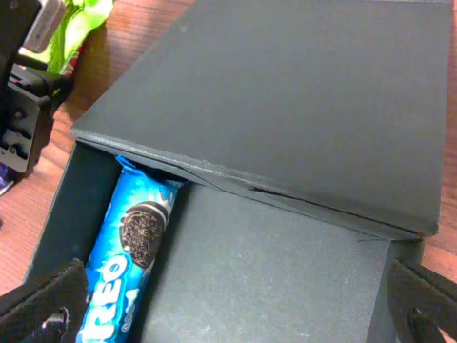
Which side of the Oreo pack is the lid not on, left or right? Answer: left
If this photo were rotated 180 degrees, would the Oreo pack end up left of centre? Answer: no
